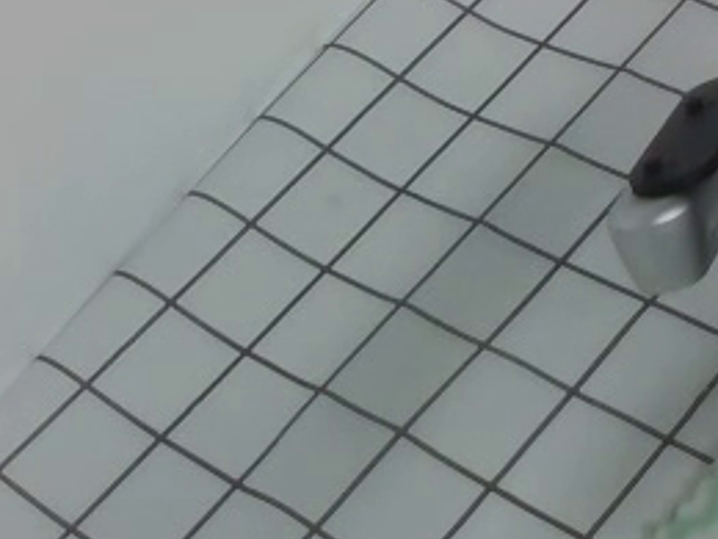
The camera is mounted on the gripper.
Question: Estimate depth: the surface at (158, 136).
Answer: I'd say 26.5 inches.

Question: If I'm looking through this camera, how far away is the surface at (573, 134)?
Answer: It's 28.1 inches away.

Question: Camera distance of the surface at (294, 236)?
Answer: Its depth is about 27.7 inches.

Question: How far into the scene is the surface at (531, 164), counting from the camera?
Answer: It's 27.8 inches away.

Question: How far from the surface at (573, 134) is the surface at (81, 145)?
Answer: Straight line: 8.3 inches.

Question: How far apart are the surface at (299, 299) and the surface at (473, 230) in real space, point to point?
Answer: 3.0 inches

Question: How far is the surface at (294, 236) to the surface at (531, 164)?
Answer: It comes to 4.1 inches.

